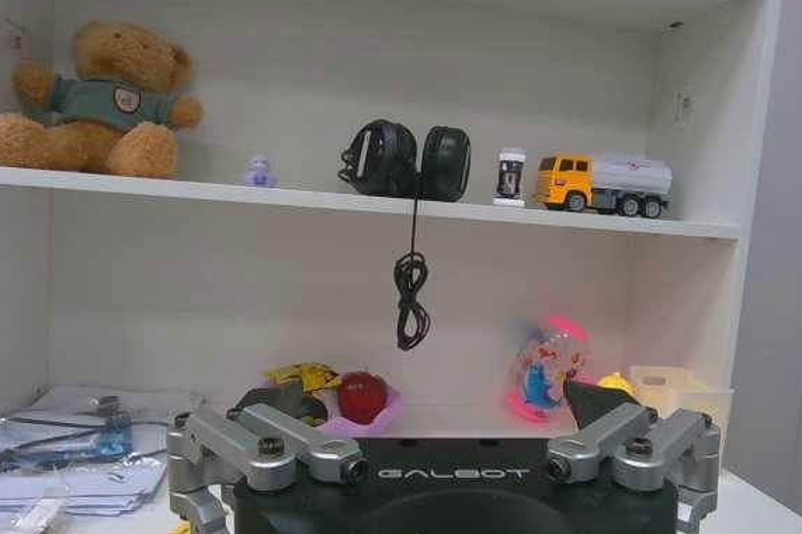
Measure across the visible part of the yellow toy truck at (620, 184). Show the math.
Actual span ≈ 20.1 cm
Opposite edges: (538, 178), (668, 188)
Apparent span = √((668 - 538)² + (188 - 178)²) = 130 px
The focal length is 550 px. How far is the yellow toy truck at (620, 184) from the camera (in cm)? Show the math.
Distance from the camera = focal length × actual span / apparent span = 550 × 20.1 / 130 = 85.0 cm
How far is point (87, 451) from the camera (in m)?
0.64
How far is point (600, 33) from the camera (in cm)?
92.8
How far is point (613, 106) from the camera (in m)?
0.95
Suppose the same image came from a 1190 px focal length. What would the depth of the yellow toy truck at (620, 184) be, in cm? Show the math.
Distance from the camera = focal length × actual span / apparent span = 1190 × 20.1 / 130 = 184.0 cm
